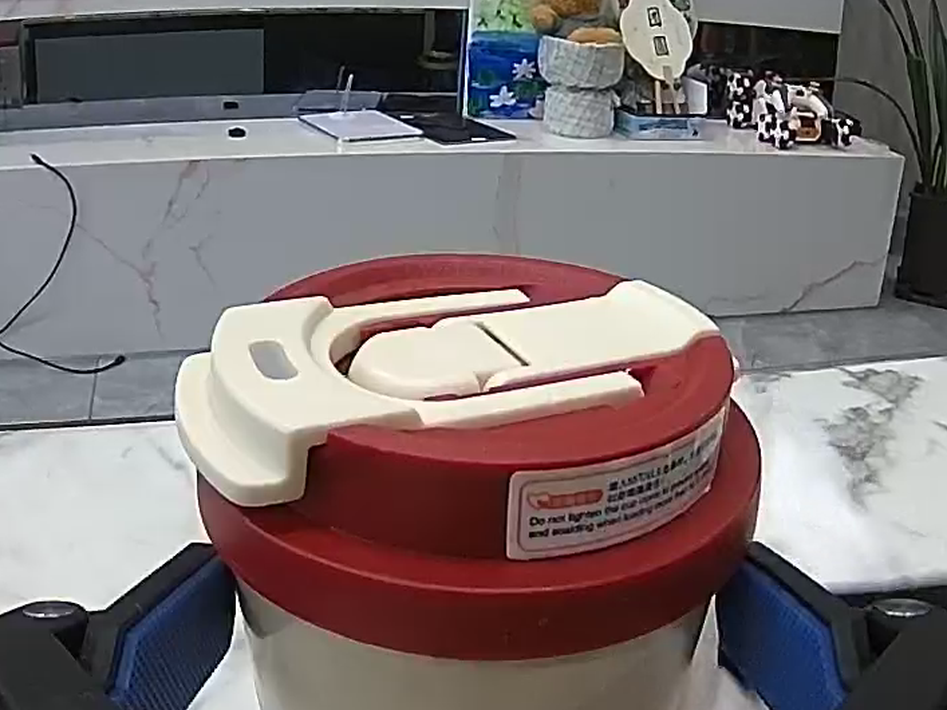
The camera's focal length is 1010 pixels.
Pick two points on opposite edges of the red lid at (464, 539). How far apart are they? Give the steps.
Actual size ≈ 6.2 cm
Edges: (258, 592), (759, 466)
Apparent size = √((759 − 258)² + (592 − 466)²) = 517 px
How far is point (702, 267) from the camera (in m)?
1.616
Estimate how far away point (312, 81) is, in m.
1.606
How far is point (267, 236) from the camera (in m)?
1.408
